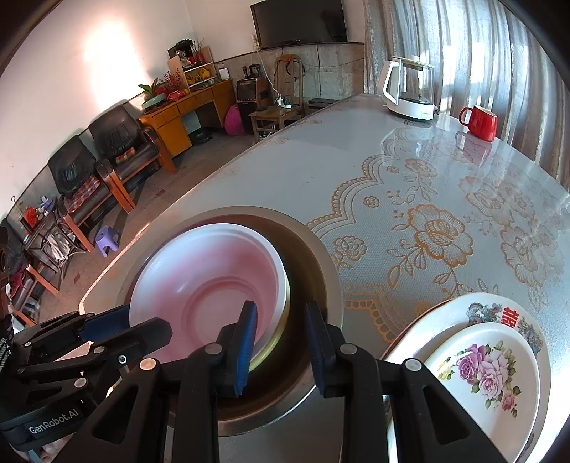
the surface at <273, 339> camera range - 11.5 centimeters.
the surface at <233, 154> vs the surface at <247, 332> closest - The surface at <247, 332>.
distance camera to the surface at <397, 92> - 36.9 centimeters.
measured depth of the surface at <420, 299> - 15.9 centimeters.
